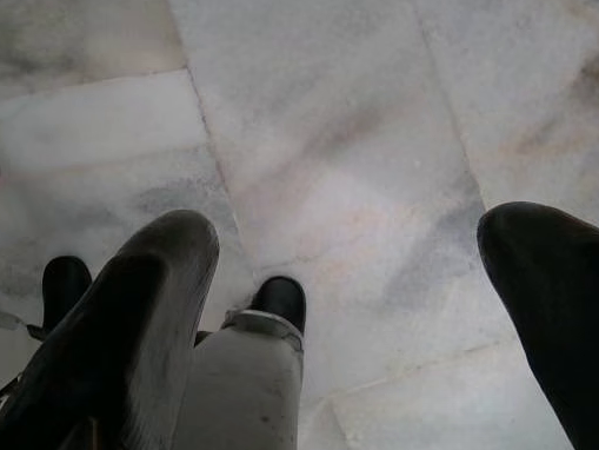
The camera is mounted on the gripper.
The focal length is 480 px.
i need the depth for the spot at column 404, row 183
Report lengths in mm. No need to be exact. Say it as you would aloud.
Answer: six hundred thirty-nine millimetres
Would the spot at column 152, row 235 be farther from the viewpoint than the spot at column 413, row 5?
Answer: no
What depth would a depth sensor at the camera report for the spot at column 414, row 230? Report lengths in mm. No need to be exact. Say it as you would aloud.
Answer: six hundred thirty-eight millimetres
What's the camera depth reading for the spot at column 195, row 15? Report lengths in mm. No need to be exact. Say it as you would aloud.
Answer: six hundred forty-three millimetres
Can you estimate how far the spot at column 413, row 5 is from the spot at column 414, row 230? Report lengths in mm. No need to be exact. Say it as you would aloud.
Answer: three hundred two millimetres
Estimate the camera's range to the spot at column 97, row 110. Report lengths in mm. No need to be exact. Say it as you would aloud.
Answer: six hundred forty-six millimetres
